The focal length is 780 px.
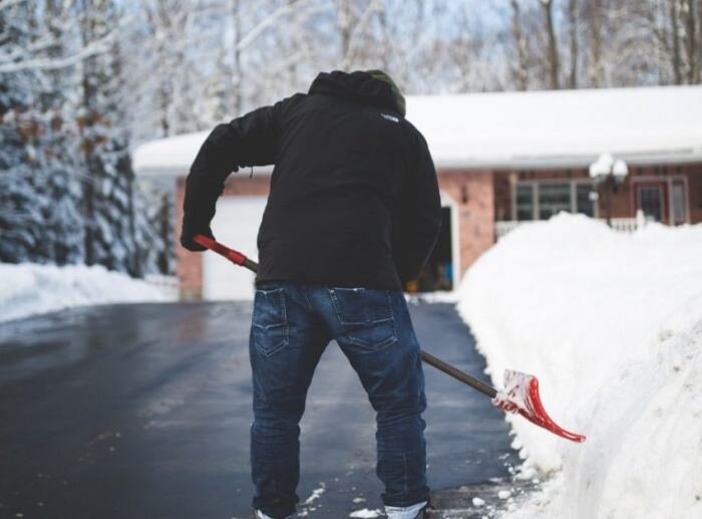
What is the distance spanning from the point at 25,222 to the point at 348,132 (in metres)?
24.8

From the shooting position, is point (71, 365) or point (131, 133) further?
point (131, 133)

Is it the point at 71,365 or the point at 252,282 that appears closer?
the point at 71,365

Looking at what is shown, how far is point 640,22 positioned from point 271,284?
104 ft

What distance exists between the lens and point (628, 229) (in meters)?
18.5

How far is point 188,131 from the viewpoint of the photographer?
31578 mm

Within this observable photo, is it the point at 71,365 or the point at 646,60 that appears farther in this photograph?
the point at 646,60

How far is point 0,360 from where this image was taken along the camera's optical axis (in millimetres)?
7465

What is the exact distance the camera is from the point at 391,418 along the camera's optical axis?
109 inches

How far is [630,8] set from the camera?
3042cm

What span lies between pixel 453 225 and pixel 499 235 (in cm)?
119

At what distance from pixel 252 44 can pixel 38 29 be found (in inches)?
395

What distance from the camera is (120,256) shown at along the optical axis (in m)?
30.0

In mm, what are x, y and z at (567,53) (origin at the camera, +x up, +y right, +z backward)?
(9266, 9740, -35312)

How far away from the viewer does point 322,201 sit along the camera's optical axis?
9.04ft

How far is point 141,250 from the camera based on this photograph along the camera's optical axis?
32.9m

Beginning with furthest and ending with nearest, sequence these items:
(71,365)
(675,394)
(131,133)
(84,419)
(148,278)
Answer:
1. (131,133)
2. (148,278)
3. (71,365)
4. (84,419)
5. (675,394)

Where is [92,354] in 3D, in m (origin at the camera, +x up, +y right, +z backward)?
(-0.95, -2.58, -7.82)

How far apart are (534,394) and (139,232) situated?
32.0 meters

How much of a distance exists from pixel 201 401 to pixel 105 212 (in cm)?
2671

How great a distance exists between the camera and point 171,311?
12.3 m

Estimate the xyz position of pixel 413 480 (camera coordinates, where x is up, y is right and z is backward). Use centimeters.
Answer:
(-78, 22, -278)

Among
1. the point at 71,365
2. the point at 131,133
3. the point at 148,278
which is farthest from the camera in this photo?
the point at 131,133
